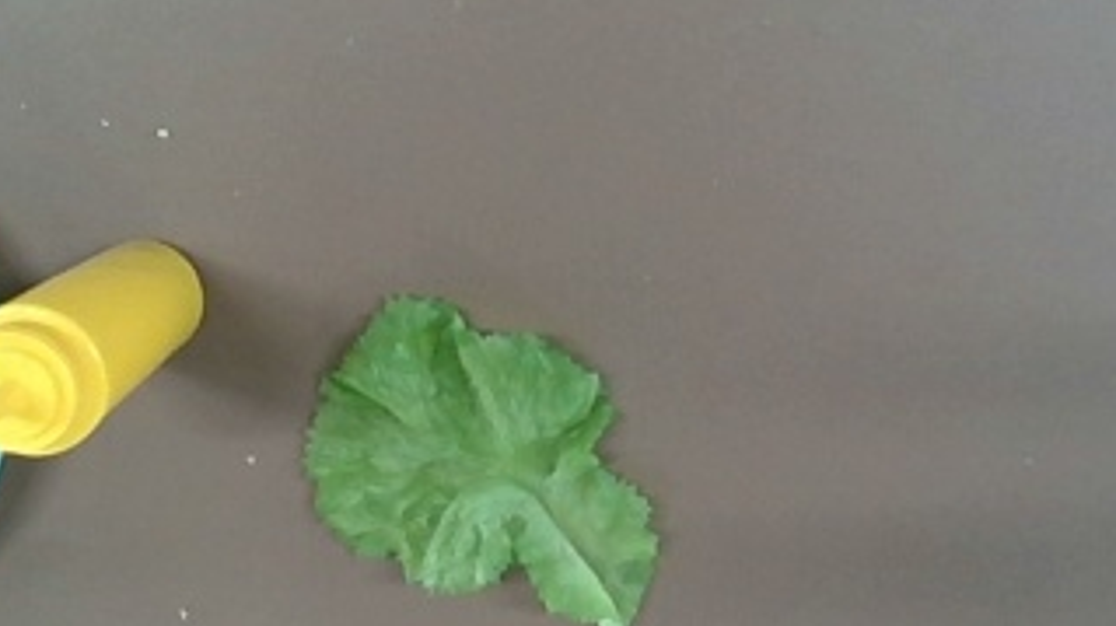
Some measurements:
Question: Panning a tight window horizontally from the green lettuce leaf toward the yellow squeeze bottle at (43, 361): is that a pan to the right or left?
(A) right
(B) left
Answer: B

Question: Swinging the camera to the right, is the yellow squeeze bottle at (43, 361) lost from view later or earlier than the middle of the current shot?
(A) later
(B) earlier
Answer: B

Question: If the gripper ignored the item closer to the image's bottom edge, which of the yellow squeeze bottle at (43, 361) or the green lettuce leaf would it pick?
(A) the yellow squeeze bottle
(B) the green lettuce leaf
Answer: A

